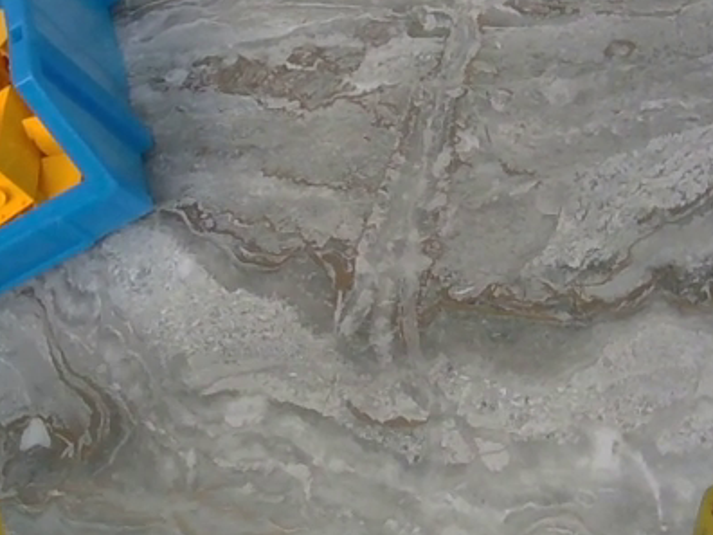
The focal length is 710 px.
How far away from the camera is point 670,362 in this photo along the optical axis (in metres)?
0.30

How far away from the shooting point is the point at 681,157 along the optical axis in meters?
0.32

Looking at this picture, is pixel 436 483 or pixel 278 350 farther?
pixel 278 350

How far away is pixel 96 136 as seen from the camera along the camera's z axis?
0.38m

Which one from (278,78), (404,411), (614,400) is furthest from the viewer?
(278,78)

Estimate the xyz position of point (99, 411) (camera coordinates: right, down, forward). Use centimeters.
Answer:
(-14.1, 7.9, 38.4)

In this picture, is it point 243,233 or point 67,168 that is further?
point 67,168

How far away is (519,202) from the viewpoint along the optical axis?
13.46 inches

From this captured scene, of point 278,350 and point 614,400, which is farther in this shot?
point 278,350

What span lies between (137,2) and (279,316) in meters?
0.27

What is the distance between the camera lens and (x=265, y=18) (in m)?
0.44

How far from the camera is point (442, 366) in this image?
328 mm

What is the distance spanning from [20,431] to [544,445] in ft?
0.95

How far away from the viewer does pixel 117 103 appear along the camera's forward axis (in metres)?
0.41

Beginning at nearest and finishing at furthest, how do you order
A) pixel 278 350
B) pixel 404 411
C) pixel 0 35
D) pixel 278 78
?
1. pixel 404 411
2. pixel 278 350
3. pixel 278 78
4. pixel 0 35

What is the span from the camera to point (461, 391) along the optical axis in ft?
1.05

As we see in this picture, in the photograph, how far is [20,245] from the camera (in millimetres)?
378

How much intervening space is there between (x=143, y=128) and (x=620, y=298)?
292mm

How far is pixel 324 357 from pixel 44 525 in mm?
179

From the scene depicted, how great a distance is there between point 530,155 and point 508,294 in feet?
0.24

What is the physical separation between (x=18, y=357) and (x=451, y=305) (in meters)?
0.26

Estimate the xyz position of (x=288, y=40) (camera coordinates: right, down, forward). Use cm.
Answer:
(-4.2, -13.9, 42.8)

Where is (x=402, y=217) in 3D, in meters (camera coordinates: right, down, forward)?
(0.023, -0.026, 0.361)
